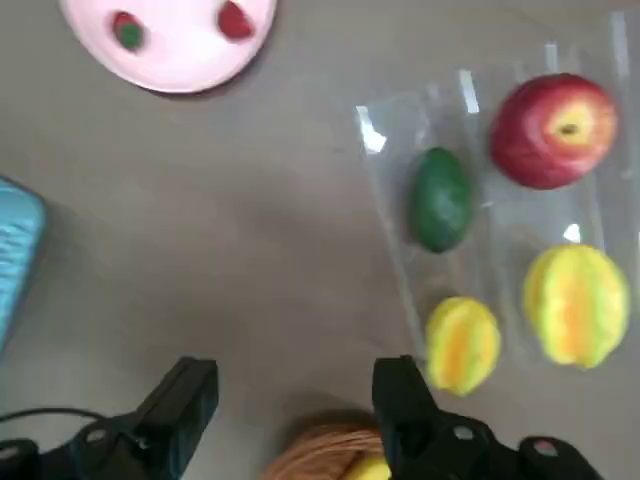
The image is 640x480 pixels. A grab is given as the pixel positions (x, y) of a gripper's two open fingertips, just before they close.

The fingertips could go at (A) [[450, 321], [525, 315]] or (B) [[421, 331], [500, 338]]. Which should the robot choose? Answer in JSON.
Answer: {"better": "B", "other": "finger_hits_object"}

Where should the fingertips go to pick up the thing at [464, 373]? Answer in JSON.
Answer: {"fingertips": [[418, 341], [500, 344]]}

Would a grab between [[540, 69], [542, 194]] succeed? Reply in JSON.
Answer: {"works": true}

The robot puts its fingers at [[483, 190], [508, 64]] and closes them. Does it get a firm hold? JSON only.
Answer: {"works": false, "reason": "slips"}

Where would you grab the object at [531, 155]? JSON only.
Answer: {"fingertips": [[537, 195], [545, 68]]}

